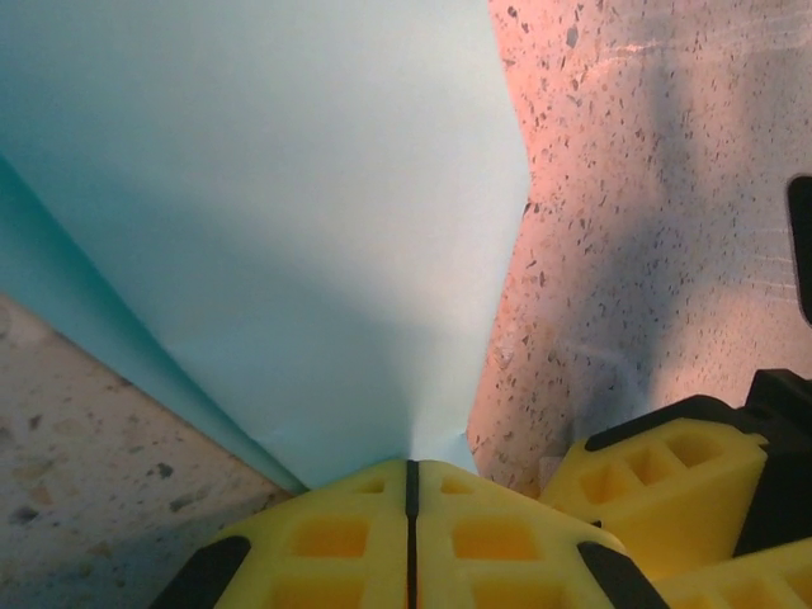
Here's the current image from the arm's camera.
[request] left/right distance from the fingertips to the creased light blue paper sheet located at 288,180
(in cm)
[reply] 1.8 cm to the left
